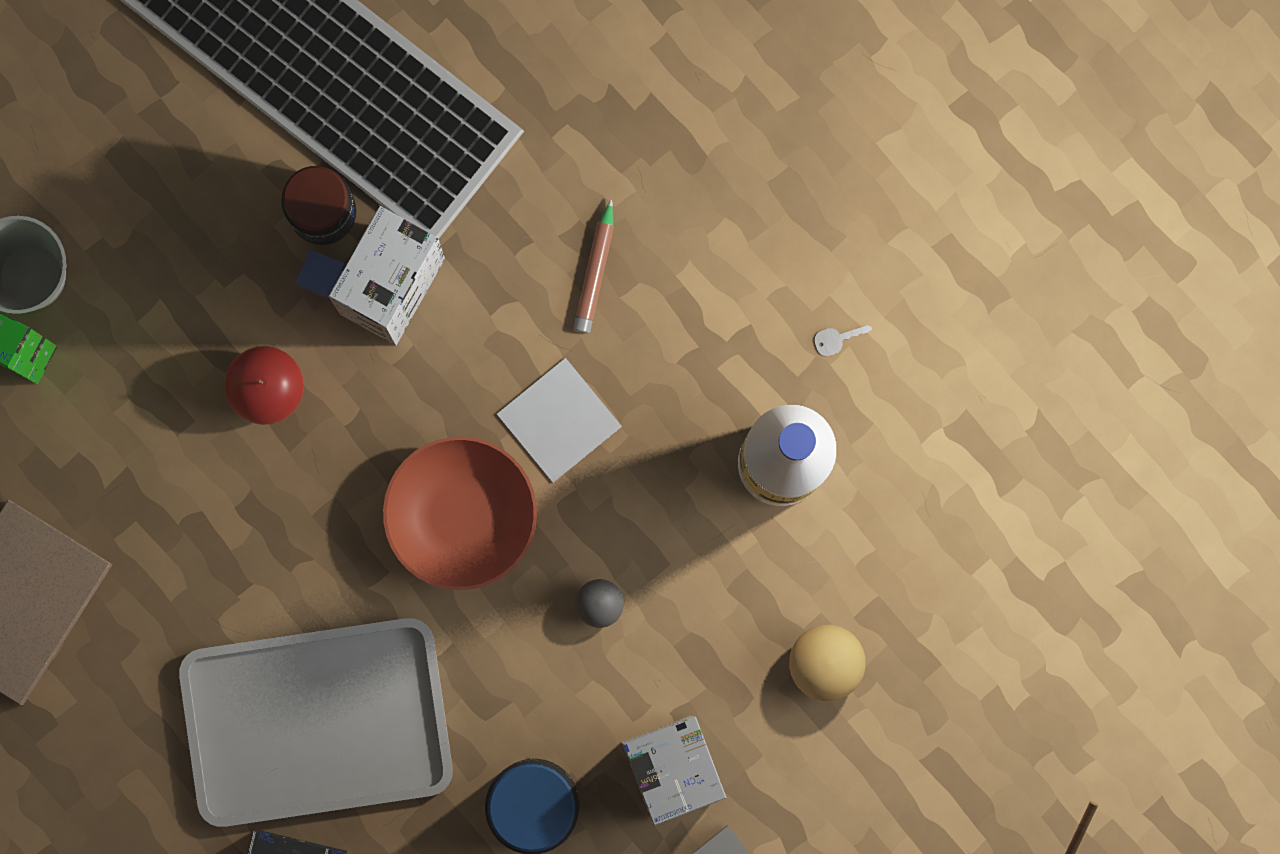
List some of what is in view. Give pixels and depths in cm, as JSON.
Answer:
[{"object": "tray", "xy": [315, 722], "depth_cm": 356.3}, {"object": "box", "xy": [387, 275], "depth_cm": 342.9}]

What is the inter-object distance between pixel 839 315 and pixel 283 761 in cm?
62.8

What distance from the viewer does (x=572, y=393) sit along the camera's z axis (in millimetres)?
3584

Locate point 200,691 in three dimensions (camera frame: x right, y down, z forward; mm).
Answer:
(-385, 232, 3563)

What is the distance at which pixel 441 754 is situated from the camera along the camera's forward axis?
3553mm

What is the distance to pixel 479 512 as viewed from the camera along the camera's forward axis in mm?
3576

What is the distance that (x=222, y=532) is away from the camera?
140.79 inches

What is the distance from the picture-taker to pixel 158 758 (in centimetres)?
356.2

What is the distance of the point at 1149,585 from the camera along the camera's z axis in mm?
3582

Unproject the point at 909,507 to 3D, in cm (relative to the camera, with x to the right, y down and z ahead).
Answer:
(23.8, 7.1, 358.4)

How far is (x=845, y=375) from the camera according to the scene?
3.59 meters

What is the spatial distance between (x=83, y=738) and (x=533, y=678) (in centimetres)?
39.8

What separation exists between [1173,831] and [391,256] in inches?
33.59

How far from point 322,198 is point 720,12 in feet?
1.32

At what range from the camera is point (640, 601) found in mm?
3576
